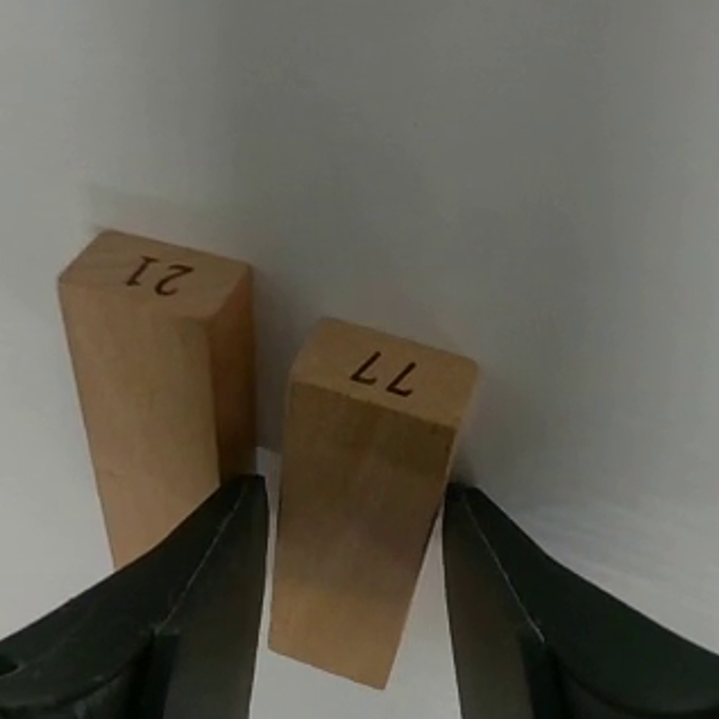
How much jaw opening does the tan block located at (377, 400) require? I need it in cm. 2.3 cm.
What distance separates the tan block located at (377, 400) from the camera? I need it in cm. 11.8 cm.
